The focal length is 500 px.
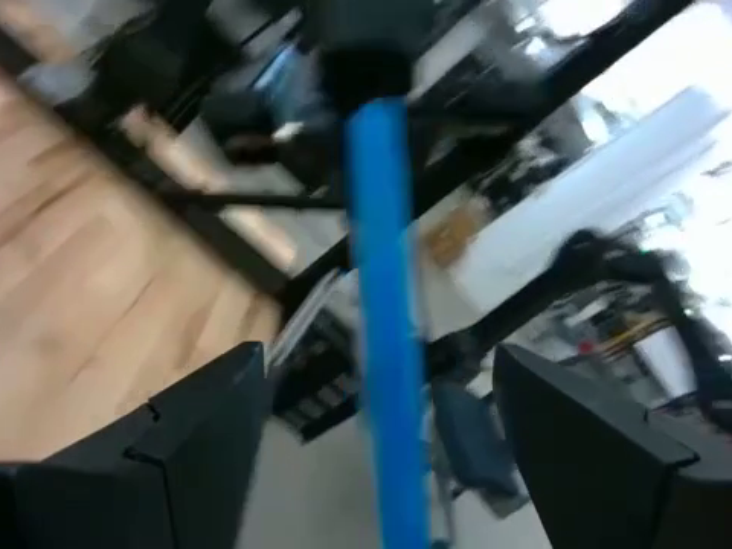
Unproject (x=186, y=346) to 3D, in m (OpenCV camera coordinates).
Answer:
(-0.202, 0.081, 0.544)

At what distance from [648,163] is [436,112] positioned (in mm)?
4447

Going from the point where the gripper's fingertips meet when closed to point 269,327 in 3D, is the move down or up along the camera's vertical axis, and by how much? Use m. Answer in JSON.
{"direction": "down", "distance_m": 0.054}

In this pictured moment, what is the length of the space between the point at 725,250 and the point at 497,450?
10.568 feet

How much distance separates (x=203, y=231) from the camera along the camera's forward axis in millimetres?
673

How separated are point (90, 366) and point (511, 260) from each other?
4337 millimetres

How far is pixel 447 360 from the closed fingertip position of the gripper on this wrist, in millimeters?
682

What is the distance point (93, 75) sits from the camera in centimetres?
56.9

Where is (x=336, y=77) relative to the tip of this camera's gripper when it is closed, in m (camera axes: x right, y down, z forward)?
(-0.019, -0.119, 0.137)

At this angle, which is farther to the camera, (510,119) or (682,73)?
(682,73)

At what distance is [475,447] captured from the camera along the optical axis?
2.038 m

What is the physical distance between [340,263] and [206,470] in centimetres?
62.7

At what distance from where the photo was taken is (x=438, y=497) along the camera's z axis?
2.279 m

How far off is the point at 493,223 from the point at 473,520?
267.9cm

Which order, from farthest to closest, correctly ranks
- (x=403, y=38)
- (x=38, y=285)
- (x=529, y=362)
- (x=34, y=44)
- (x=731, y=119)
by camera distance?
(x=731, y=119), (x=34, y=44), (x=38, y=285), (x=403, y=38), (x=529, y=362)

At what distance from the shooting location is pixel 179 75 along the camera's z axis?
0.581 m

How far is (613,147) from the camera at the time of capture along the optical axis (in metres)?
4.139

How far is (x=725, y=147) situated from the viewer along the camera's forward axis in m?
4.018

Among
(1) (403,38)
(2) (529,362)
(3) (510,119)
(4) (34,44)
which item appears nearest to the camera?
(2) (529,362)

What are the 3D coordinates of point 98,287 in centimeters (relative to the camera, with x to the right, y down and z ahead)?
(-27.7, 1.3, 49.4)

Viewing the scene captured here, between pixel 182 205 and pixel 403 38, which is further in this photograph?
pixel 182 205

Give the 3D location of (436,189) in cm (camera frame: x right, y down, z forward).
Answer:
(8.9, -10.7, 63.4)

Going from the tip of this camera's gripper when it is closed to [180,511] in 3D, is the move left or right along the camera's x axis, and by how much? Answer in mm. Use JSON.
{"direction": "left", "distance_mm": 27}

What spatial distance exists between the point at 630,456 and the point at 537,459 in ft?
0.080

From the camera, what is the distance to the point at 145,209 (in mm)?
624

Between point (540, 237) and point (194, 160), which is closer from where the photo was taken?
point (194, 160)

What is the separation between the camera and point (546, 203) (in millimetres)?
4305
